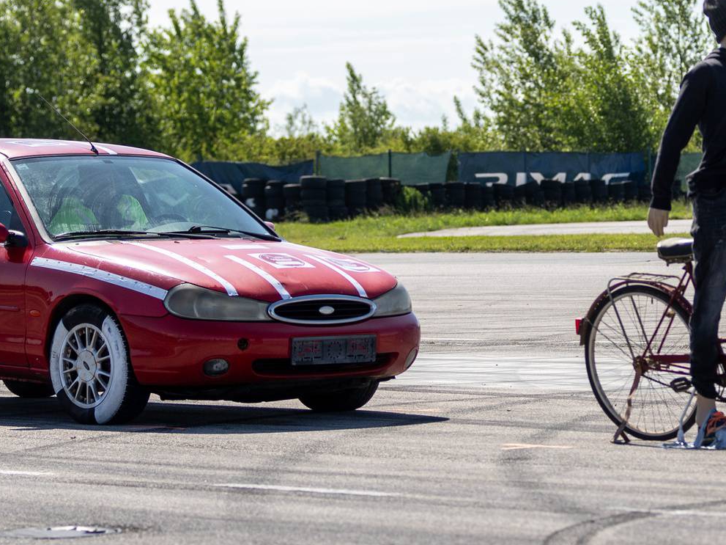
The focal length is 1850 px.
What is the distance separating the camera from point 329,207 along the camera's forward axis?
3956 cm

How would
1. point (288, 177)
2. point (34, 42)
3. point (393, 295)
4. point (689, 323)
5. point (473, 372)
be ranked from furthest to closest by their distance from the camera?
point (34, 42)
point (288, 177)
point (473, 372)
point (393, 295)
point (689, 323)

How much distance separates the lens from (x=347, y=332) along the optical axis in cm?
969

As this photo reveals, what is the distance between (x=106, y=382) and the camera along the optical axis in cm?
970

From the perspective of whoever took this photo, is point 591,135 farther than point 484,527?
Yes

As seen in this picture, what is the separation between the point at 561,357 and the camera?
12670 millimetres

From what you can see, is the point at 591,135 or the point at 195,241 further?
the point at 591,135

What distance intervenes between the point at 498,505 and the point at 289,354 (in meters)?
2.74

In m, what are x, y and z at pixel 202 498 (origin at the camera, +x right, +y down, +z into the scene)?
(-0.63, 0.89, 7.30)

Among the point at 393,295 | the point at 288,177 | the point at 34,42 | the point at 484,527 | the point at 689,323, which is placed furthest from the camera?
the point at 34,42

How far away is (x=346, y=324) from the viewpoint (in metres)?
9.73

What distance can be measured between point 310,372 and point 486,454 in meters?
1.55

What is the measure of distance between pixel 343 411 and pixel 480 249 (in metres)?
18.9

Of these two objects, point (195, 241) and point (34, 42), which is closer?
point (195, 241)

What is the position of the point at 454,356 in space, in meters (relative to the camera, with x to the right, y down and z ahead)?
(0.64, 0.59, 13.06)

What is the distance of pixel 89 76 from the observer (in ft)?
235

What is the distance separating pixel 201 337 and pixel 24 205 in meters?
1.62

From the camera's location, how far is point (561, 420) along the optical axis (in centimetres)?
946

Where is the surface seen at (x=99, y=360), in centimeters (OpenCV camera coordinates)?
(-138, 46, 971)

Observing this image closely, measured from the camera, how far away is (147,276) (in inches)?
376

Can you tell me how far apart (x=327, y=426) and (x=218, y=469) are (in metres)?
1.54

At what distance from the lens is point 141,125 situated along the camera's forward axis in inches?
3079

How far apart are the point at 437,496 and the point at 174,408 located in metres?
3.86
